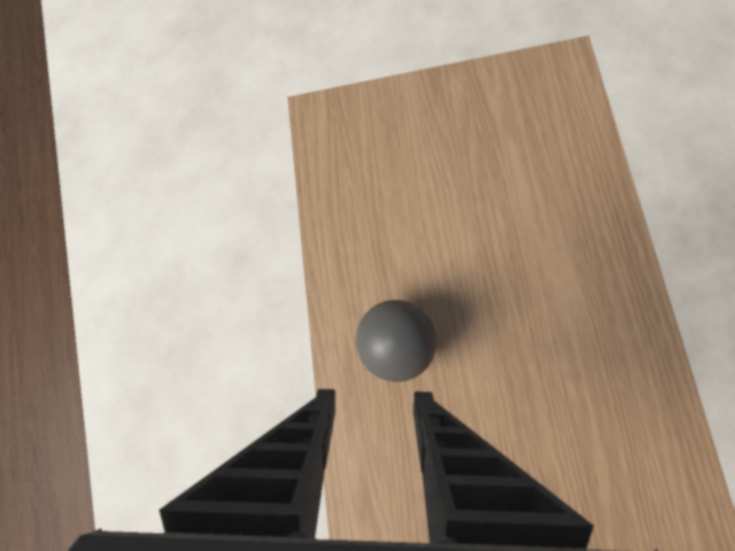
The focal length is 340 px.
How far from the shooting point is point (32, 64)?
4.154 ft

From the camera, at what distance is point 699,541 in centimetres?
21.8

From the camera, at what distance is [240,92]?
323mm

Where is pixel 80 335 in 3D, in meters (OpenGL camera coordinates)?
(-0.253, -0.053, -0.296)

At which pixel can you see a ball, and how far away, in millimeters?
(396, 340), 207 millimeters

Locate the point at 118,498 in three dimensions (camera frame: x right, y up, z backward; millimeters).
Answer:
(-198, -178, -267)

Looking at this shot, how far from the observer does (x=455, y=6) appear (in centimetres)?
31.2

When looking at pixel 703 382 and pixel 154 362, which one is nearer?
pixel 703 382

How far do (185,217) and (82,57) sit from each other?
228mm

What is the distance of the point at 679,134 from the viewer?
0.874 feet

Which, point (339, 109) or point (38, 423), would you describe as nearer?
point (339, 109)

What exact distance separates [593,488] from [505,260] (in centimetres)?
16.8

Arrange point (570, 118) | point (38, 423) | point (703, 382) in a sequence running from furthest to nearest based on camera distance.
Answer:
point (38, 423) > point (570, 118) > point (703, 382)

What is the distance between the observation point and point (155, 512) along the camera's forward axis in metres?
0.262

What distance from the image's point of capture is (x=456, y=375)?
25.3 cm

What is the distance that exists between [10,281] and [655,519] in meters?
1.633

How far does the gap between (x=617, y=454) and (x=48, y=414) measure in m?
1.401

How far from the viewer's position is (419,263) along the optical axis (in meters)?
0.272
